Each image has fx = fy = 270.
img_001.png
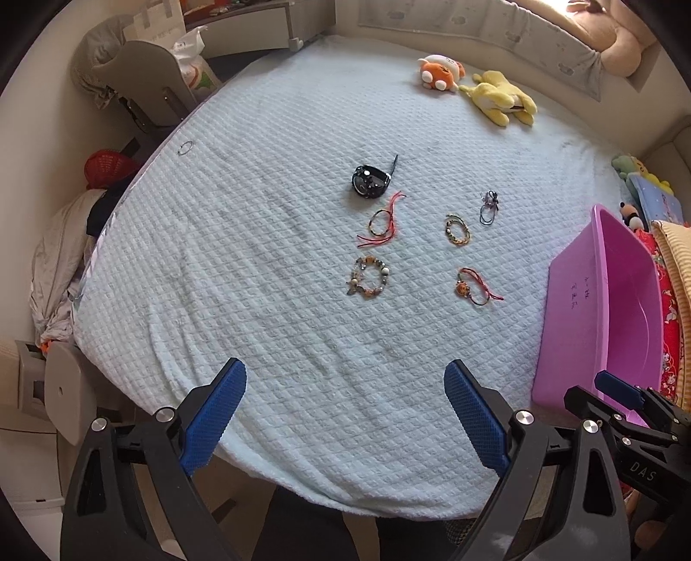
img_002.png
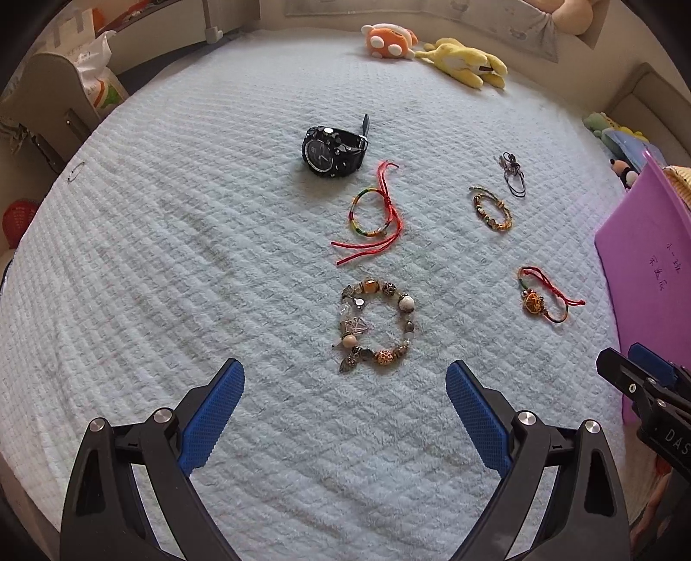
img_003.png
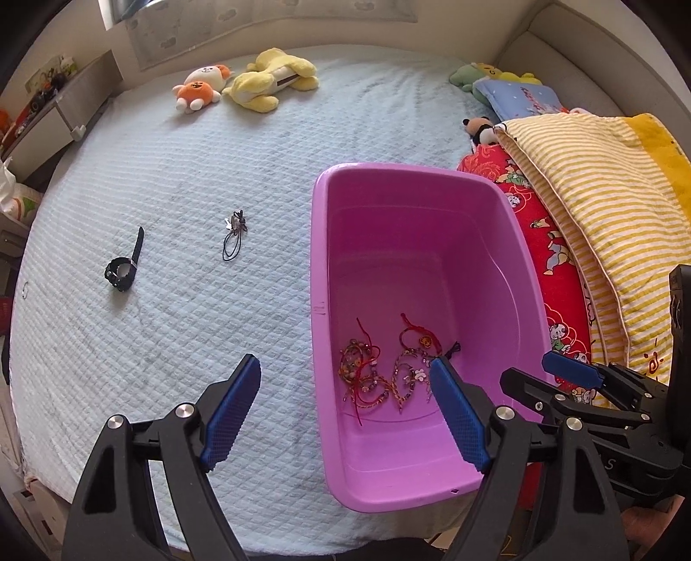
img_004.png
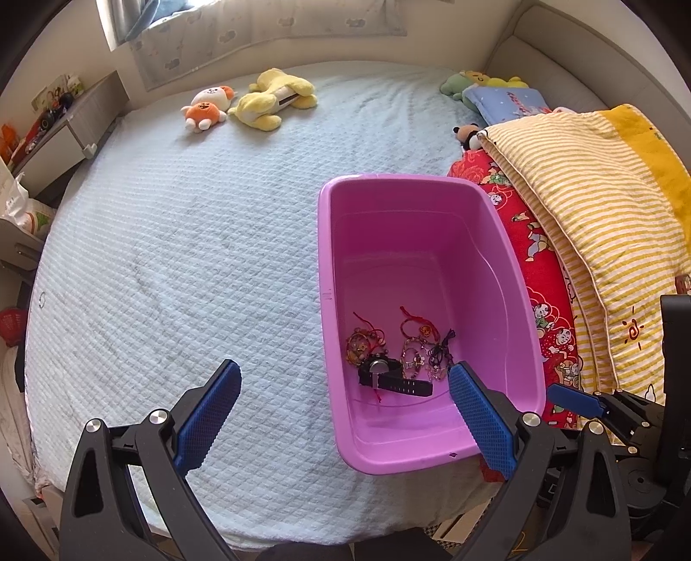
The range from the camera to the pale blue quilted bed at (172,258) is 46.9 centimetres.
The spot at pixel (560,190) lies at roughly 24.2 centimetres from the camera.
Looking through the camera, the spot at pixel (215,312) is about 43.5 centimetres away.
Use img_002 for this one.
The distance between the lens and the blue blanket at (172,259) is 20.5 centimetres.
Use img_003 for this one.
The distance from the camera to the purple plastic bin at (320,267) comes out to 23.4 centimetres.
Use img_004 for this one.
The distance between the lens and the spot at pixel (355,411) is 39.2 centimetres.
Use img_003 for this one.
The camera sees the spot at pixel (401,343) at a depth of 40.1 centimetres.
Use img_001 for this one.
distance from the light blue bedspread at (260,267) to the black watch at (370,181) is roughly 24.6 centimetres
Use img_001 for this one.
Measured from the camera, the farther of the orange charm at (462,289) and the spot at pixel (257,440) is the orange charm at (462,289).
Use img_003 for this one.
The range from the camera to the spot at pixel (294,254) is 43.1 centimetres.
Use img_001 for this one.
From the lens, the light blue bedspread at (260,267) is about 43.3 centimetres away.
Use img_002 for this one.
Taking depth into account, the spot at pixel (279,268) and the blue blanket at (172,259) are 10.6 centimetres apart.
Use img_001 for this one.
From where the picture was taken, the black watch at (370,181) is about 44.6 centimetres away.
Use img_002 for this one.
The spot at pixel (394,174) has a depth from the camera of 26.7 centimetres.
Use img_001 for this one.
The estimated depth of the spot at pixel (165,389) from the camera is 35.3 centimetres.
